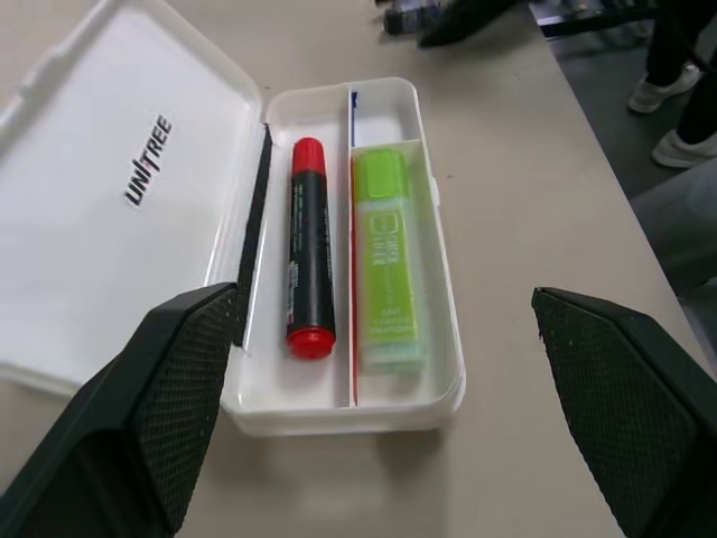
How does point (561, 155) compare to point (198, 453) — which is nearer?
point (198, 453)

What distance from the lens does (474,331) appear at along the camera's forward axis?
0.175 meters

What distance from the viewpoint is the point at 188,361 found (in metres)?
0.073

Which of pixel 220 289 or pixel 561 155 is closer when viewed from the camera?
pixel 220 289

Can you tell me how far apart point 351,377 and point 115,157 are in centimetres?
11.4

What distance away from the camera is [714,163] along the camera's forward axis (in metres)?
0.365

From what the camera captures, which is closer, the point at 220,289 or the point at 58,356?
the point at 220,289

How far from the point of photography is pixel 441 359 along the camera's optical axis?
163 mm

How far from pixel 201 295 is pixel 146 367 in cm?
2.7

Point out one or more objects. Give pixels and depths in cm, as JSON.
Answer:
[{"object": "red marker", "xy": [310, 258], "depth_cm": 18.2}]

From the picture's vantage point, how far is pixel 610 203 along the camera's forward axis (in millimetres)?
203

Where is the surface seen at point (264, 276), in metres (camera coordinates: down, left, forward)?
(0.002, 0.041, 0.193)

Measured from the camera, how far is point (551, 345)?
0.096m

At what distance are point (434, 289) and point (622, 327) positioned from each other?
0.107 metres

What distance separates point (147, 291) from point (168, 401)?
95 millimetres

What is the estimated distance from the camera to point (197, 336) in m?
0.077

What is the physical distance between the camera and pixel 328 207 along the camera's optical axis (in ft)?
0.702

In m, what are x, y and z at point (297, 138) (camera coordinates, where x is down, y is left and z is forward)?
(-0.074, 0.034, 0.247)
